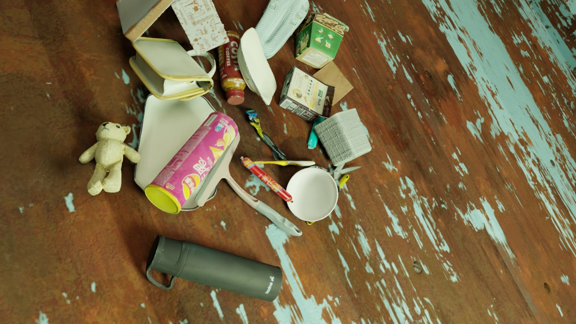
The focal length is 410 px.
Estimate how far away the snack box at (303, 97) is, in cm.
105.4
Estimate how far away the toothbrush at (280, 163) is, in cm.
94.6
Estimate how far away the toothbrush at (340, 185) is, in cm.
99.0
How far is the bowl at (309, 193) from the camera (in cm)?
93.1
